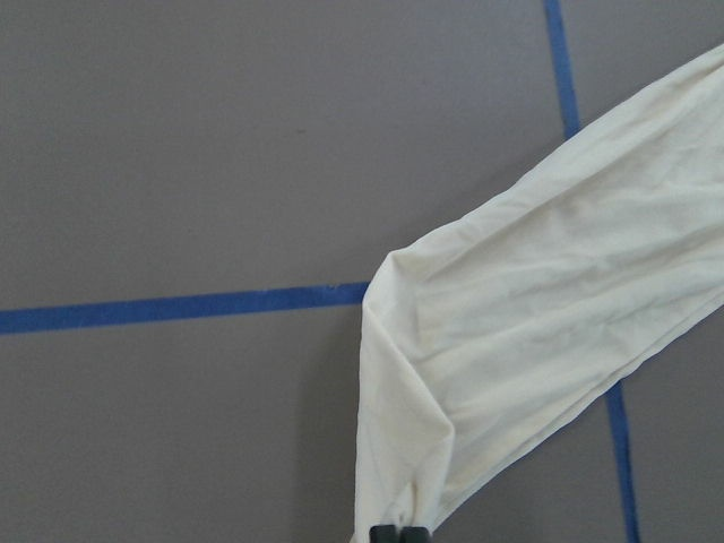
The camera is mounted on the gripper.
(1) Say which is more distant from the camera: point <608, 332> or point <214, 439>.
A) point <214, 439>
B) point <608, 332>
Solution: B)
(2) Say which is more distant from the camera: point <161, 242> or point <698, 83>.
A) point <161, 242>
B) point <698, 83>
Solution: B)
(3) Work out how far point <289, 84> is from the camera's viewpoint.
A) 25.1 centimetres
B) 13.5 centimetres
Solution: A)
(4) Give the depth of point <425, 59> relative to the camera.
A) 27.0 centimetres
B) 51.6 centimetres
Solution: A)
